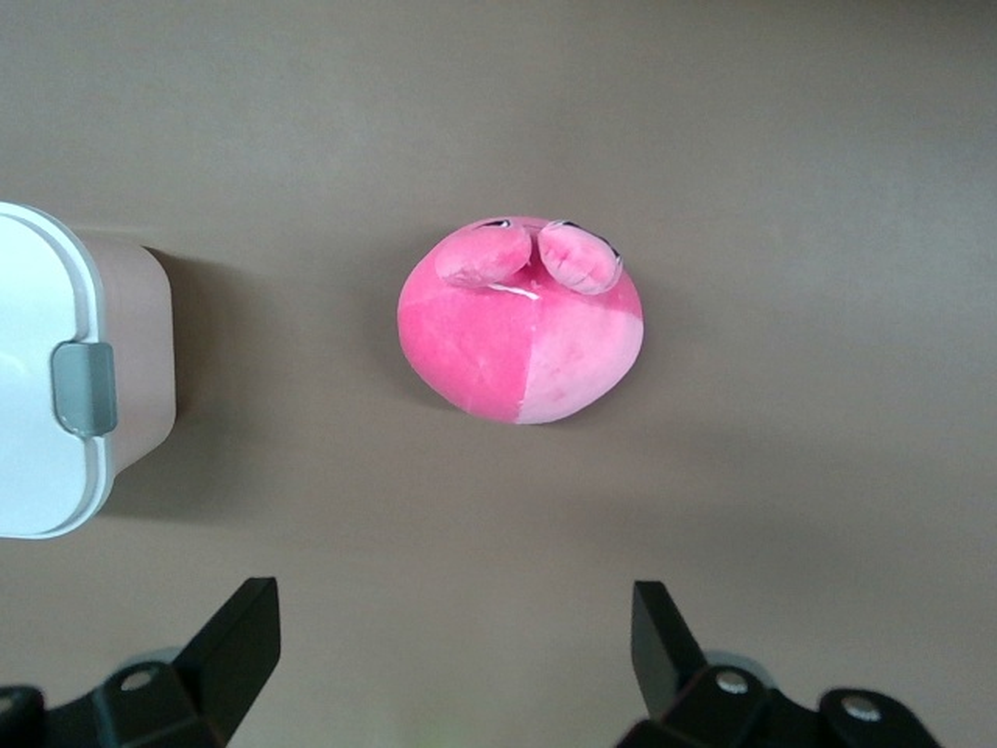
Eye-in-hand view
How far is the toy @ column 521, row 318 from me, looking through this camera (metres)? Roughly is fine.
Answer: 0.40 m
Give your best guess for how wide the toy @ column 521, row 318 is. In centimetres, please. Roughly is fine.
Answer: 18 cm
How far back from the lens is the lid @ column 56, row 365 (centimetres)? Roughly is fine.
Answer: 36 cm
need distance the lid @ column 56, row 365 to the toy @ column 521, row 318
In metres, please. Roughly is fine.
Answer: 0.29 m
